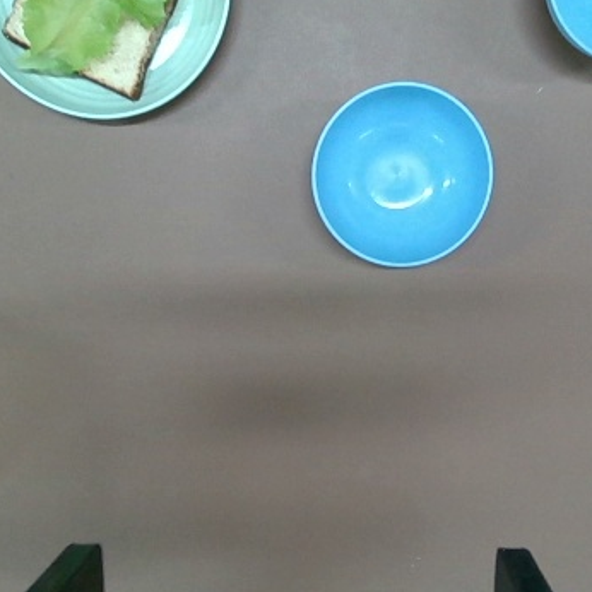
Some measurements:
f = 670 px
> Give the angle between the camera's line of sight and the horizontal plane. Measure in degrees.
78 deg
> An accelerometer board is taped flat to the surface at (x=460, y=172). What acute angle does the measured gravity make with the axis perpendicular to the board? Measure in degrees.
50 deg
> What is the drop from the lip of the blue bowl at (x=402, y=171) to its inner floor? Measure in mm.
39 millimeters
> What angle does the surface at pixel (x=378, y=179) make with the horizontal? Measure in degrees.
4 deg
